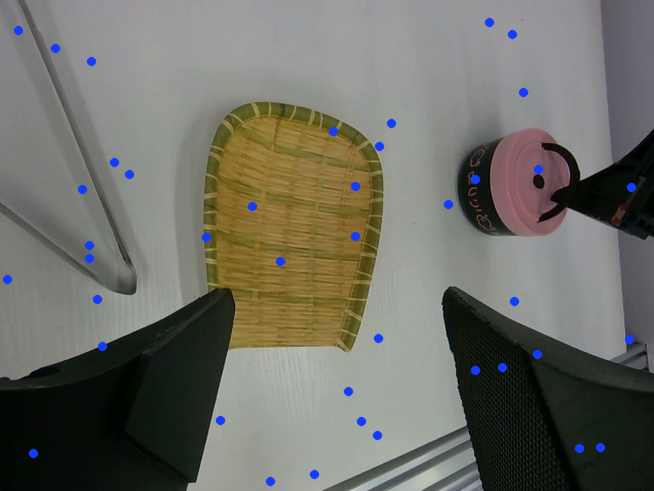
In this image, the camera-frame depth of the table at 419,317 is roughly 45.1cm.
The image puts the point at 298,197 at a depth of 37.3cm.
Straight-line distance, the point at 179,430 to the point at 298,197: 28.6cm.
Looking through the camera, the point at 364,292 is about 37.5cm away.
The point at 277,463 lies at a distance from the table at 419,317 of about 21.0cm.
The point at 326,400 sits 39.0cm from the camera.
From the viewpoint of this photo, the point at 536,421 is 8.0cm away.
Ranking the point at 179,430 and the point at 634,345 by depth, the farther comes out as the point at 634,345.
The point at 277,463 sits 36.3cm from the camera.
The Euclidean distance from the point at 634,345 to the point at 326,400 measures 63.2cm.
